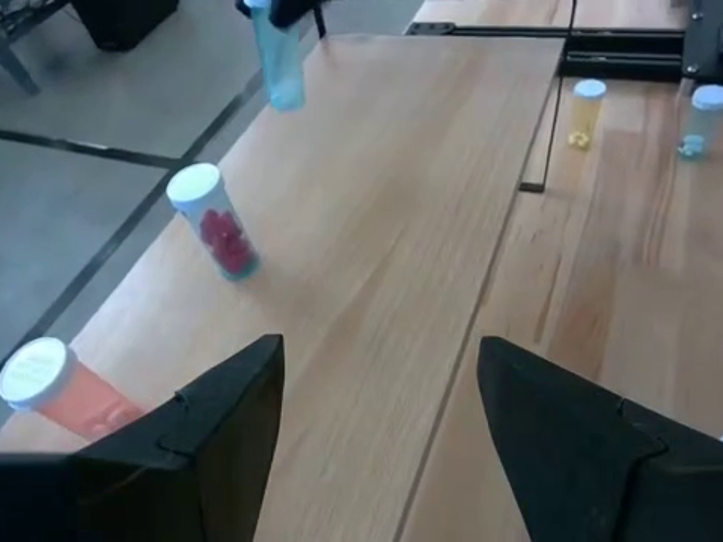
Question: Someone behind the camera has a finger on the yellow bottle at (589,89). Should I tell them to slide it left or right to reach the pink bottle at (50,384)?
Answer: Left.

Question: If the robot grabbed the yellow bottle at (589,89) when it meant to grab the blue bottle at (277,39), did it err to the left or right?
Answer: Right.

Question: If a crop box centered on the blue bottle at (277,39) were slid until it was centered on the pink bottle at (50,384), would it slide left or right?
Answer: Left.

